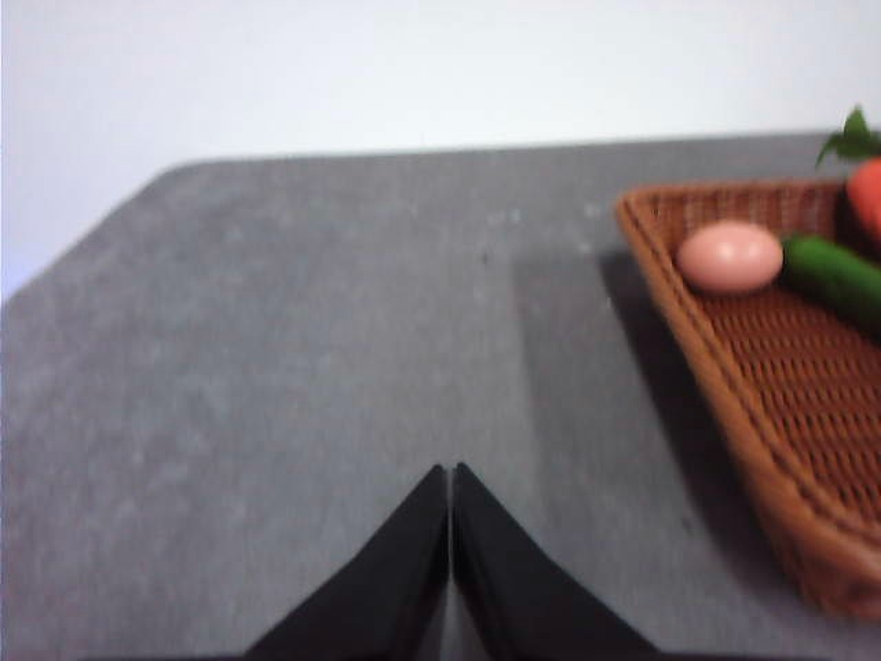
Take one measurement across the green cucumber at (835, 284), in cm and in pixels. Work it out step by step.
Physical size ≈ 3.1 cm
Edge pixels: (824, 303), (854, 254)
Size in the image = √((854 − 824)² + (303 − 254)²) = 57 px
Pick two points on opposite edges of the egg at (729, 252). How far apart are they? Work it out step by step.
Physical size ≈ 4.4 cm
Edge pixels: (729, 221), (729, 294)
Size in the image = 294 − 221 = 73 px
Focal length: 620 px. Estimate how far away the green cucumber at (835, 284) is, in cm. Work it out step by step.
Distance = focal length × physical size ÷ size in the image = 620 × 3.1 ÷ 57 = 33.7 cm
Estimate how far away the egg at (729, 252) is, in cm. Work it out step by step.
Distance = focal length × physical size ÷ size in the image = 620 × 4.4 ÷ 73 = 37.4 cm
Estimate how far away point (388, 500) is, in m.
0.27
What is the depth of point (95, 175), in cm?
71.9
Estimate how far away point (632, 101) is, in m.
0.67
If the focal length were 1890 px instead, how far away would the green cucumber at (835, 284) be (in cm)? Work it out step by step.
Distance = focal length × physical size ÷ size in the image = 1890 × 3.1 ÷ 57 = 102.8 cm
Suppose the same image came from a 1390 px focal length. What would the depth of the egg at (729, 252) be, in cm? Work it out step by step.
Distance = focal length × physical size ÷ size in the image = 1390 × 4.4 ÷ 73 = 83.8 cm
